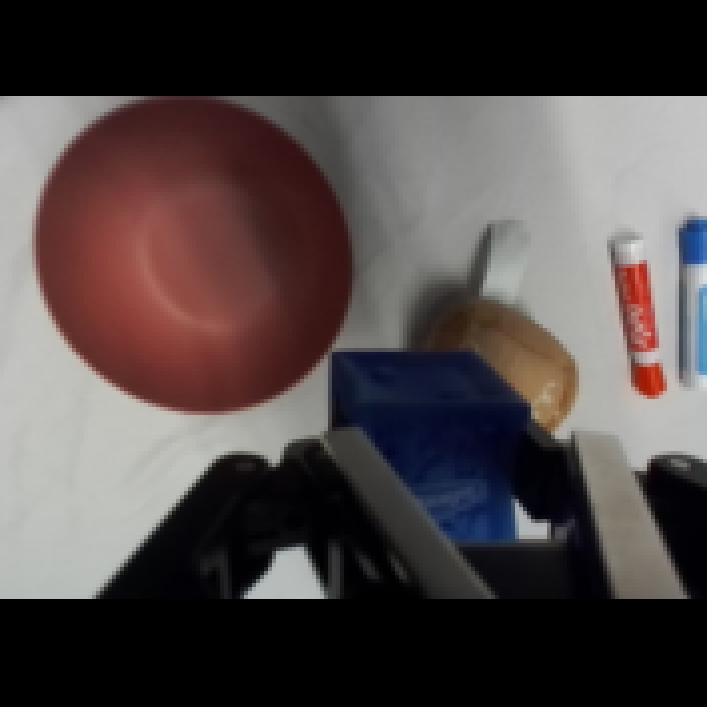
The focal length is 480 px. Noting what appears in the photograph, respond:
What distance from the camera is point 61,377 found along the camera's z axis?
33.2 cm

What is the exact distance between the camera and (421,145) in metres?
0.311

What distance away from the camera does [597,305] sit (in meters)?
0.356

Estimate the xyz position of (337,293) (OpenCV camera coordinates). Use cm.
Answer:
(-1.0, -3.5, 28.3)

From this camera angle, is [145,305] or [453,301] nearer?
[145,305]

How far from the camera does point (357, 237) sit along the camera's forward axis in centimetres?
32.4

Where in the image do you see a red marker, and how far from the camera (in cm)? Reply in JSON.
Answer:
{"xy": [637, 313], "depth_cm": 34.6}

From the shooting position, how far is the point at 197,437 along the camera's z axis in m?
0.356

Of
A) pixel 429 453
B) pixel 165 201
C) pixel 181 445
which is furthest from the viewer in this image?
pixel 181 445

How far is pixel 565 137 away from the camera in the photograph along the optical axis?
1.045 feet

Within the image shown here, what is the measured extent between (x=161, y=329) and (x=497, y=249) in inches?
8.94

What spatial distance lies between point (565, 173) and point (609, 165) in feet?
0.097

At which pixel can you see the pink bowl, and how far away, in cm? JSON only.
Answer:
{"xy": [193, 253], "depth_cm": 31.1}

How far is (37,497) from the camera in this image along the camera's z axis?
0.357m

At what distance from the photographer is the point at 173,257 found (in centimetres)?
31.0

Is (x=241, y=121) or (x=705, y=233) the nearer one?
(x=241, y=121)

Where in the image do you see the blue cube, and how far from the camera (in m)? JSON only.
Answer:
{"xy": [429, 437], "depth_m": 0.133}

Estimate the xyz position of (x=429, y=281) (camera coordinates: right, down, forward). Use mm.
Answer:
(52, -50, 338)

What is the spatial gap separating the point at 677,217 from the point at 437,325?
0.611 ft

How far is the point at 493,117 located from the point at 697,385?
245mm

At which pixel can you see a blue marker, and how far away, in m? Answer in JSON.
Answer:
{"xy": [697, 297], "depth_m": 0.347}
